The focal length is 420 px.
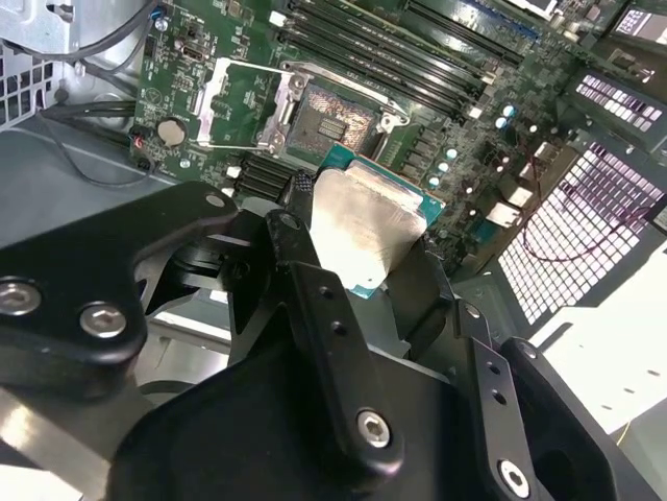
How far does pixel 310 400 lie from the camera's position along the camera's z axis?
0.224ft

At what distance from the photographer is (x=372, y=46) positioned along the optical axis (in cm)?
28.1

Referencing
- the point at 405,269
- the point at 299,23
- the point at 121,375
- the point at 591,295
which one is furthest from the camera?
the point at 299,23

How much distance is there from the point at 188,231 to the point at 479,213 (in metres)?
0.308

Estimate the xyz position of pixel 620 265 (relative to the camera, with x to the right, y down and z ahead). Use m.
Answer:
(0.157, 0.009, 0.222)

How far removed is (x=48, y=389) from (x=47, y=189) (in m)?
0.276

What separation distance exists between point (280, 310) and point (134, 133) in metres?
0.285

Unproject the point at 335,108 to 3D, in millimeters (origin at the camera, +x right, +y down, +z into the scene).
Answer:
(3, -103, 304)

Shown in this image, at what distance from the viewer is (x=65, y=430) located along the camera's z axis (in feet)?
0.178

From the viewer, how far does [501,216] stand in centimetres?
32.5

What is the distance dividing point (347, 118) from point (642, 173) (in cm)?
19.0

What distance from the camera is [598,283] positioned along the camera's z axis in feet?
0.761

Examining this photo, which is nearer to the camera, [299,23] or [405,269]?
[405,269]

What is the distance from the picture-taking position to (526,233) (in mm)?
315

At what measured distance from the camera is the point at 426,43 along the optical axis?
278 mm

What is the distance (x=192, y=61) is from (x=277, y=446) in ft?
0.969

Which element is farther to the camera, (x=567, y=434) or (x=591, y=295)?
(x=591, y=295)

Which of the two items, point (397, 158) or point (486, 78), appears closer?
point (486, 78)

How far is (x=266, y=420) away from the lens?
65 mm

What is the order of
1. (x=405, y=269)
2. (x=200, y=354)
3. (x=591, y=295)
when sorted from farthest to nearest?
(x=200, y=354), (x=591, y=295), (x=405, y=269)

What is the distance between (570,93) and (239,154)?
0.815 ft

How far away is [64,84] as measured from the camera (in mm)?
317

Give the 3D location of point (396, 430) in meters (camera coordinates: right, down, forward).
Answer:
(0.010, 0.028, 0.064)
